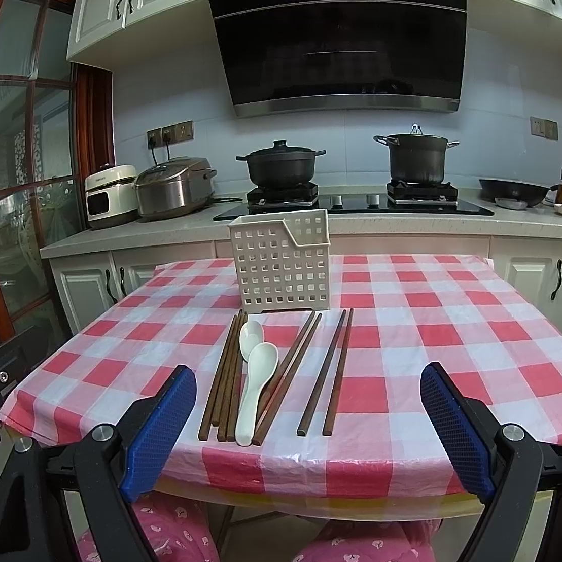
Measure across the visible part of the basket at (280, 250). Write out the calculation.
Physical size ~ 14.1 cm
Opposite edges: (235, 265), (328, 259)
Size in pixels = sqrt((328 - 235)**2 + (265 - 259)**2) = 93 px
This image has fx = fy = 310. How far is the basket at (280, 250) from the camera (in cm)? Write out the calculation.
Distance from the camera = focal length * physical size / size in pixels = 310 * 14.1 / 93 = 47.0 cm
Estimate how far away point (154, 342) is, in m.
0.430
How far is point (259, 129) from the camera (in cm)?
121.7
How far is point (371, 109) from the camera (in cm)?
113.9
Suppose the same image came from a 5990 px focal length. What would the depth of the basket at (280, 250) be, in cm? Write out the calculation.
Distance from the camera = focal length * physical size / size in pixels = 5990 * 14.1 / 93 = 908.2 cm
